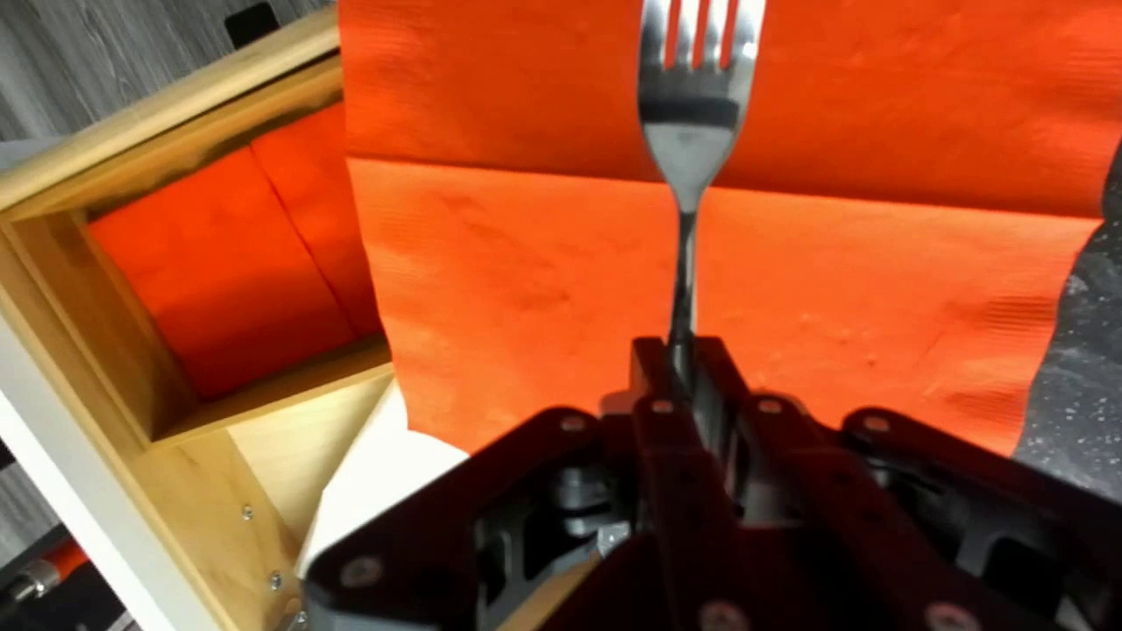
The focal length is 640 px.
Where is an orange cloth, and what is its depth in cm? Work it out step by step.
Position in the image: (235, 248)
Opposite edges: (213, 163), (296, 362)
Size in the image = √((296 - 213)² + (362 - 163)²) = 216 px
True size ≈ 12.7 cm
Depth = focal length × true size / size in the image = 640 × 12.7 / 216 = 37.6 cm
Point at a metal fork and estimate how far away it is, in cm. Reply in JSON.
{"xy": [691, 97], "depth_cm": 15.3}
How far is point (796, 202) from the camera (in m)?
0.207
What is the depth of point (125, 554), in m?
0.369
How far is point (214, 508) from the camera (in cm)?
42.2
